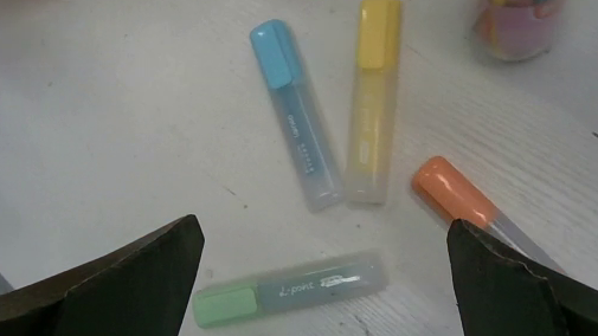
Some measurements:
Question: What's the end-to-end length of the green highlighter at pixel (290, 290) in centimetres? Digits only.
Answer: 11.8

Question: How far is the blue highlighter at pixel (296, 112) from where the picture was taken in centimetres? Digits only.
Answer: 26.8

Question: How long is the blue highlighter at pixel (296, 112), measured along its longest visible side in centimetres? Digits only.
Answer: 11.4

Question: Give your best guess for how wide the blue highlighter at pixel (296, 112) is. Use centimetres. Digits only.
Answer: 2.3

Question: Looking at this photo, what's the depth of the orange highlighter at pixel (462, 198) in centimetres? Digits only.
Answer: 23.6

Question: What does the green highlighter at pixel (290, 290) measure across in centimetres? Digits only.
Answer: 2.4

